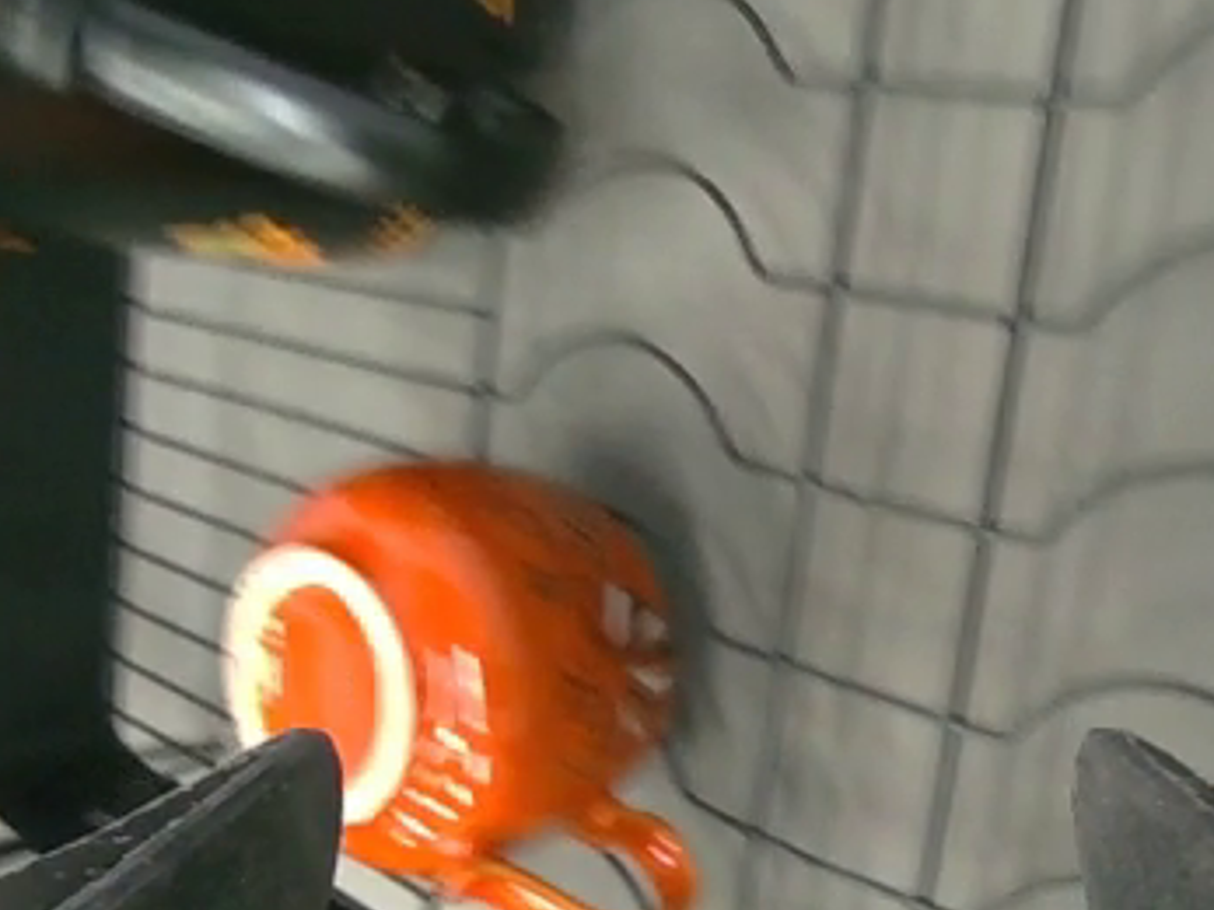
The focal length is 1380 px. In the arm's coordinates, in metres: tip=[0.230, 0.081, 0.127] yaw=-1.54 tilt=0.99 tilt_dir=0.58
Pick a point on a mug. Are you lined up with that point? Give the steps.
Mug: pixel (453, 614)
Where the gripper would land, going straight down: (1089, 658)
Offset right in the picture ~ -0.092 m
Offset up in the picture ~ 0.006 m
Picture right, in the arm's axes = (cos(yaw), sin(yaw)) = (cos(-1.54), sin(-1.54)) = (0.031, -1.000)
Picture up, in the arm's axes = (-sin(yaw), cos(yaw)) = (1.000, 0.031)
Move = offset right * picture right + offset up * picture up = -0.092 * (0.031, -1.000) + 0.006 * (1.000, 0.031) = (0.003, 0.092) m
Target = tip + move = (0.230, 0.081) + (0.003, 0.092) = (0.233, 0.173) m
Distance to move = sqrt(0.003**2 + 0.092**2) = 0.092 m
Lined up (within 0.02 m)? 0.092 >= 0.02, so no
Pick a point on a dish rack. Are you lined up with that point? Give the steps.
Dish rack: pixel (1194, 243)
Where the gripper would land, going straight down: (1089, 658)
Offset right in the picture ~ 0.018 m
Offset up in the picture ~ 0.066 m
Picture right, in the arm's axes = (cos(yaw), sin(yaw)) = (cos(-1.54), sin(-1.54)) = (0.031, -1.000)
Picture up, in the arm's axes = (-sin(yaw), cos(yaw)) = (1.000, 0.031)
Move = offset right * picture right + offset up * picture up = 0.018 * (0.031, -1.000) + 0.066 * (1.000, 0.031) = (0.067, -0.016) m
Target = tip + move = (0.230, 0.081) + (0.067, -0.016) = (0.297, 0.065) m
Distance to move = sqrt(0.067**2 + (-0.016)**2) = 0.069 m
Lined up (within 0.02 m)? 0.069 >= 0.02, so no
